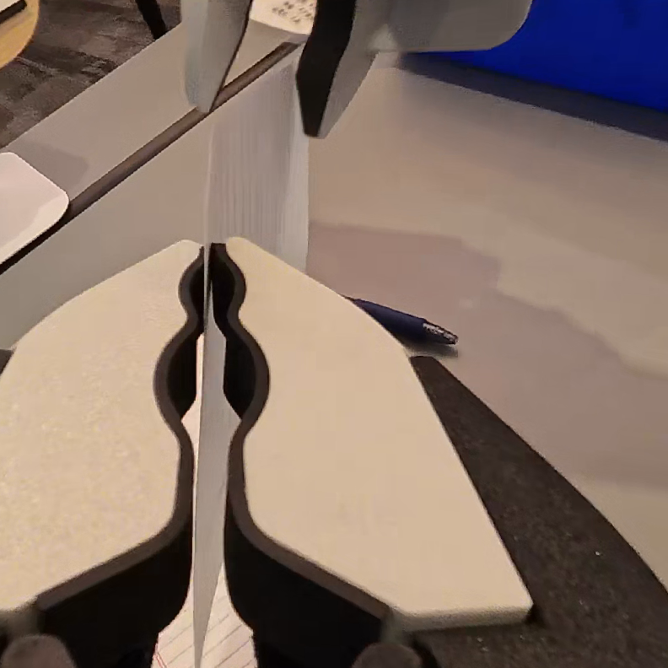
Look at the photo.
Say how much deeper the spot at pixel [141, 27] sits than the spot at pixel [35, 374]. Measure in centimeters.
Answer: 240.5
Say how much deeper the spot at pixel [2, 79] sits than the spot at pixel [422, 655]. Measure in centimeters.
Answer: 249.1
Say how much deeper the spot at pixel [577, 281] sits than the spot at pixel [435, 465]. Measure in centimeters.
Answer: 26.0
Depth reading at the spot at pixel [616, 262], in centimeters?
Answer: 34.6
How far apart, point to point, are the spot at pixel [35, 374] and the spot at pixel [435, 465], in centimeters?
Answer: 5.2
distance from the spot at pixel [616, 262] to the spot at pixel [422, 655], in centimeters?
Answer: 31.2
